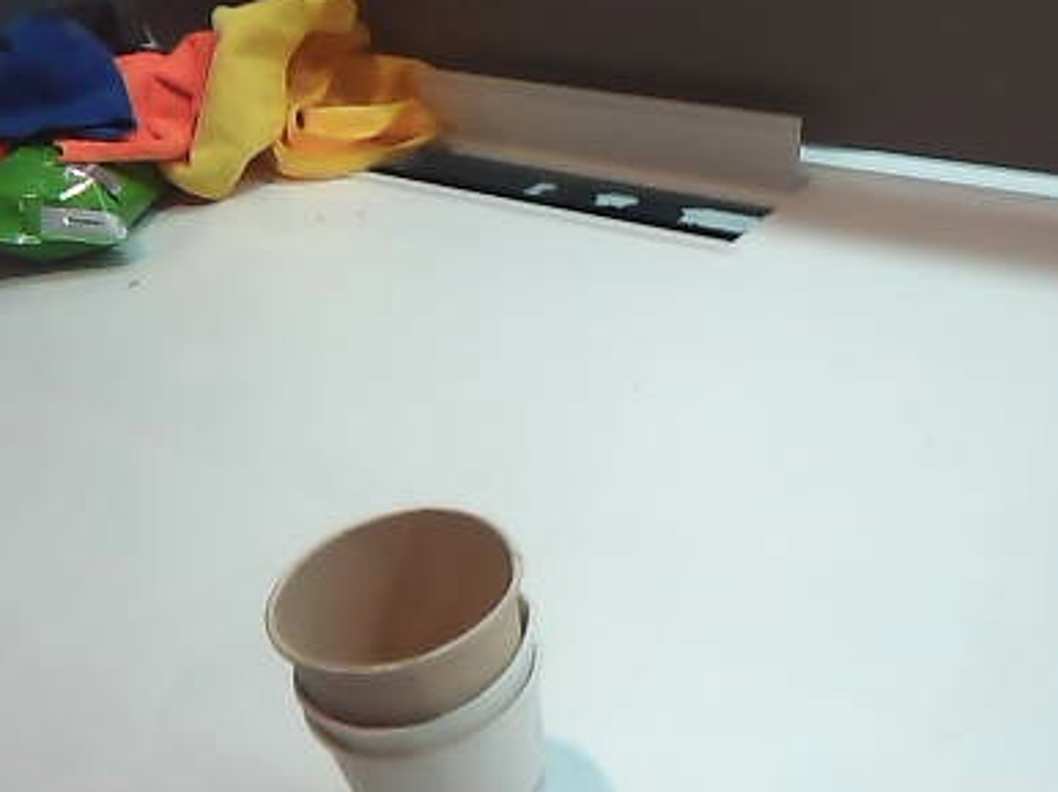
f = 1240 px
The tan-brown cup seen at (396,615) wider than 10 cm?
Answer: No.
Determine whether the white cup seen at (450,787) is down or up from the tan-brown cup seen at (396,615) in the image.
Answer: Down.
